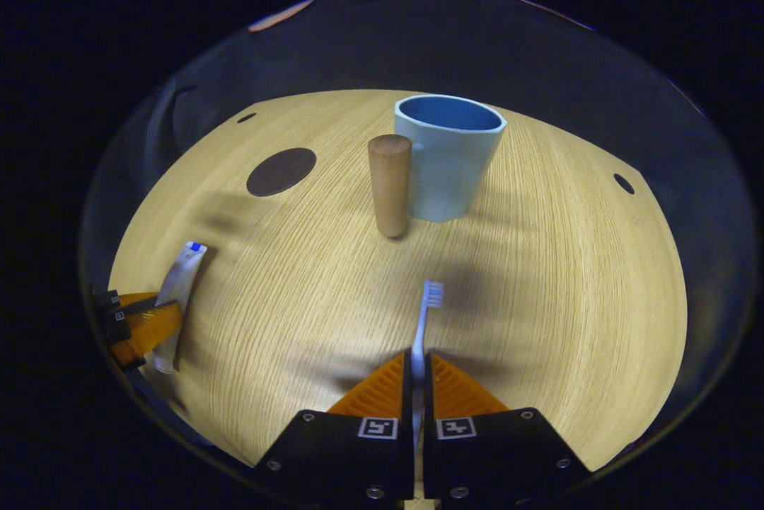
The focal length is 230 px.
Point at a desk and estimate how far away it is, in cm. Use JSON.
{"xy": [561, 283], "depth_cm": 17.1}
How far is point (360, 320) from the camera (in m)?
0.151
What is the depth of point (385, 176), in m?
0.111
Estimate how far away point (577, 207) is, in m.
0.216
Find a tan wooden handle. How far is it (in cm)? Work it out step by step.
Location: (389, 184)
Edges: (371, 186), (409, 186)
Apparent size = 409 - 371 = 38 px
Actual size ≈ 2.1 cm
Depth = focal length · actual size / apparent size = 230 · 2.1 / 38 = 12.7 cm
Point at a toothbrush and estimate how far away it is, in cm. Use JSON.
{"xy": [419, 358], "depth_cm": 13.4}
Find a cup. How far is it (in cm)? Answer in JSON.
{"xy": [448, 159], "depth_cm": 13.1}
